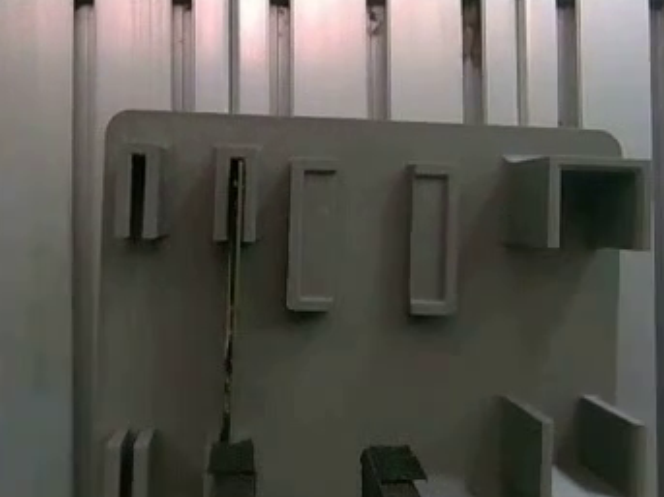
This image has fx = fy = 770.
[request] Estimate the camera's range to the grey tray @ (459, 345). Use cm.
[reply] 31.4 cm
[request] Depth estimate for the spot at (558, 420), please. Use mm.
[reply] 320 mm
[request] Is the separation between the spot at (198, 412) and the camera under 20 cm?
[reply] no
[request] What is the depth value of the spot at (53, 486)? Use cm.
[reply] 30.3 cm
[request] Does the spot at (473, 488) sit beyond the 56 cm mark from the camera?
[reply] no
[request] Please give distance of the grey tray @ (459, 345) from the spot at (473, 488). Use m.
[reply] 0.057 m
